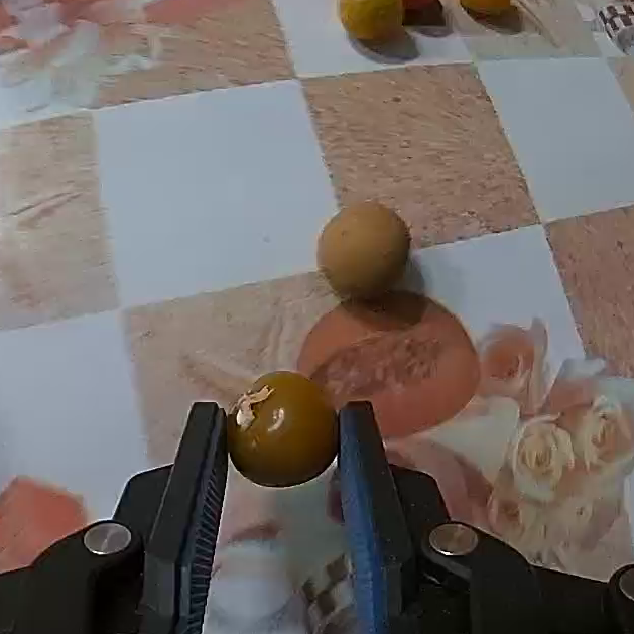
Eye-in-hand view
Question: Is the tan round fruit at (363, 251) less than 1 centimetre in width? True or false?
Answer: false

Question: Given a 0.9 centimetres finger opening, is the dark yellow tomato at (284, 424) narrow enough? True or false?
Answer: false

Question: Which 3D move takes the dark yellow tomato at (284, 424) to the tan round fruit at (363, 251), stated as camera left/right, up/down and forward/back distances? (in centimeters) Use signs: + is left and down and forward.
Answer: -2.0, -3.2, 4.2

